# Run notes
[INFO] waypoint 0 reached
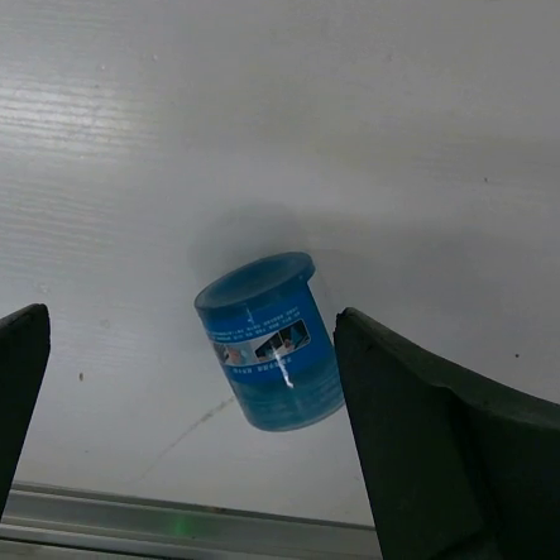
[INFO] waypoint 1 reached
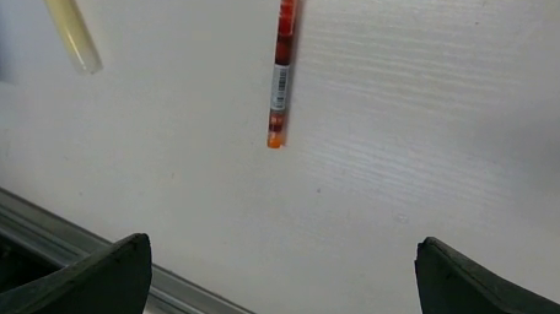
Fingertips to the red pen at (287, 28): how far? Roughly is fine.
The gap is 18 cm.
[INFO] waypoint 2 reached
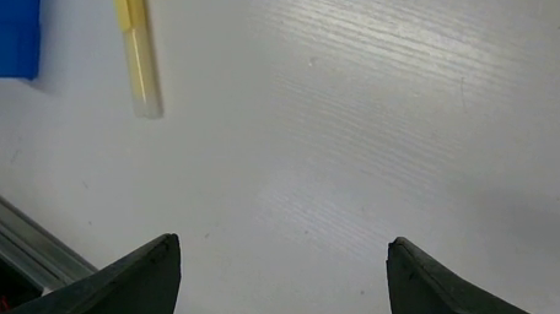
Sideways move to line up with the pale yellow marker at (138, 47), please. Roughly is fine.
Around 13 cm left.
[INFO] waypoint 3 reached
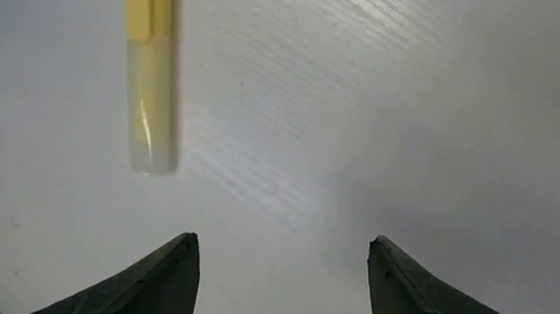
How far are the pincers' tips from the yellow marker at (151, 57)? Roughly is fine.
About 15 cm.
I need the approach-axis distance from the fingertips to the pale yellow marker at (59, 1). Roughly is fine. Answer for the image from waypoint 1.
Approx. 29 cm.
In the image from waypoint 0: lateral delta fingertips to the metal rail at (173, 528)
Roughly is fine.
Around 2 cm left.
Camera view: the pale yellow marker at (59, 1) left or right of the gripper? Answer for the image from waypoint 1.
Easy: left.
